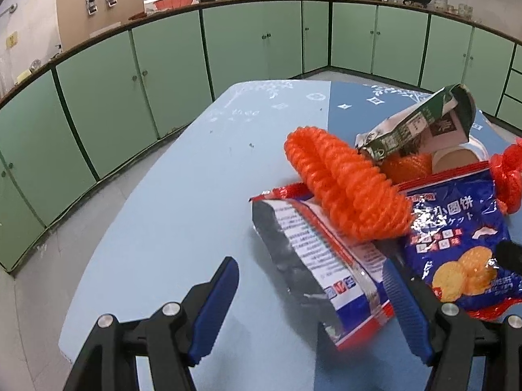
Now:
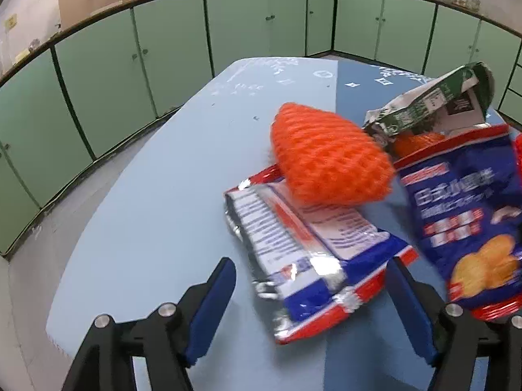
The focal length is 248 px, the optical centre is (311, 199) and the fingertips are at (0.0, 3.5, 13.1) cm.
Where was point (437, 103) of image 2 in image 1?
[419, 127]
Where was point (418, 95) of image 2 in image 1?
[402, 119]
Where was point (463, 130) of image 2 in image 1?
[447, 151]
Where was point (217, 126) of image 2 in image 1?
[215, 154]
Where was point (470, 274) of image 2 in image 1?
[449, 280]
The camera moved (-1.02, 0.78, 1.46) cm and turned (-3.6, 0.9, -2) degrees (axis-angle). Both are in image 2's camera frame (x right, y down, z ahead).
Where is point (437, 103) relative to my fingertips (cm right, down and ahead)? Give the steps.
Same point in image 1: (419, 127)
Lens distortion: too large to triangulate
Depth ≈ 16.6 cm
Right of the camera ≈ 9.9 cm
Down from the camera ≈ -7.6 cm
From the fingertips = (right, down, depth) - fingertips = (9.9, -7.6, 16.6) - (0.0, 3.5, 13.1) = (9.9, -11.1, 3.5) cm
If I closed now, would that point be between the fingertips? no
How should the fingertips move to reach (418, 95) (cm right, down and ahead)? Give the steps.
Same point in image 1: (402, 119)
Lens distortion: too large to triangulate
Depth ≈ 17.8 cm
Right of the camera ≈ 8.9 cm
Down from the camera ≈ -8.7 cm
From the fingertips = (right, down, depth) - fingertips = (8.9, -8.7, 17.8) - (0.0, 3.5, 13.1) = (8.9, -12.2, 4.7) cm
If I closed now, would that point be between the fingertips? no
